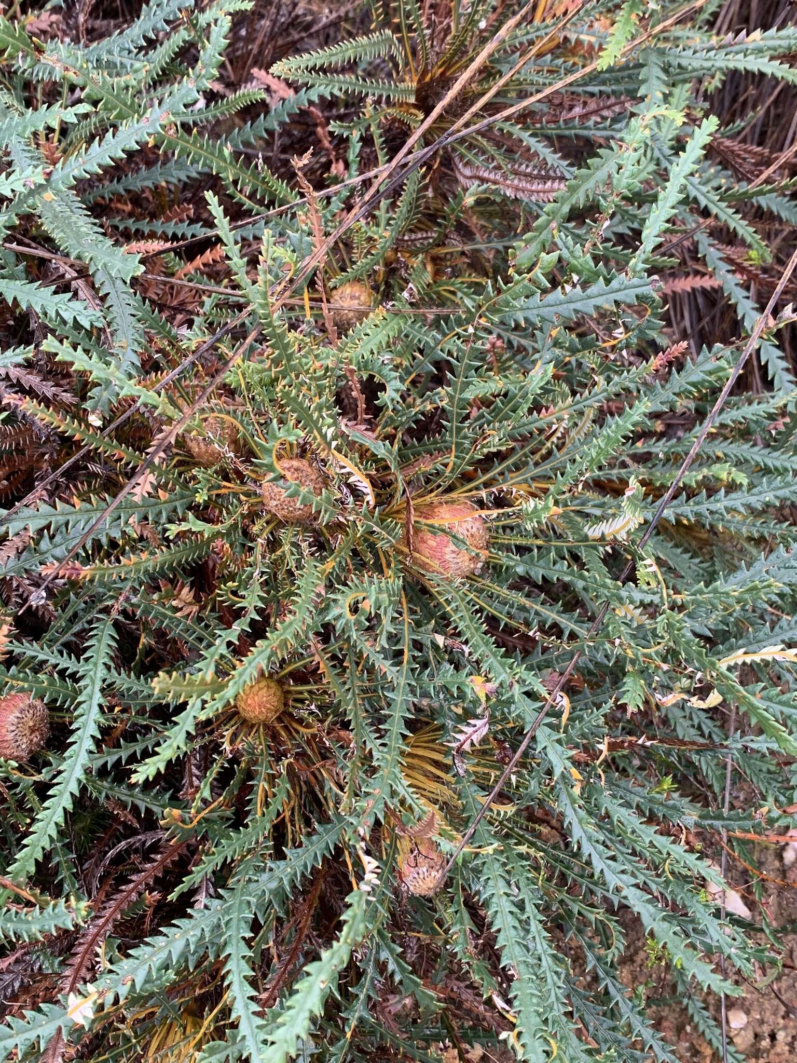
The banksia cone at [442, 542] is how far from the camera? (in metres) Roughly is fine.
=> 0.51
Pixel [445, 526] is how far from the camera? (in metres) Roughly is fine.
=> 0.52
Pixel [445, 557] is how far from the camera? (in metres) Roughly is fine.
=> 0.51
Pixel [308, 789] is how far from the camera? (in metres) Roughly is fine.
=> 0.55
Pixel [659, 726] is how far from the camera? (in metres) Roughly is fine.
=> 0.60
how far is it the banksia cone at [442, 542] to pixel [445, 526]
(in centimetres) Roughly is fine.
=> 1
